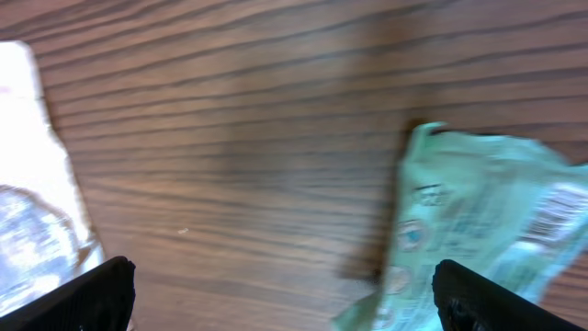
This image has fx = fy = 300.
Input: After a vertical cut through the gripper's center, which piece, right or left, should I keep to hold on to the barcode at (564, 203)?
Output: Right.
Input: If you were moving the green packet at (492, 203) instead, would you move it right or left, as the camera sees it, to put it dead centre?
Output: Left.
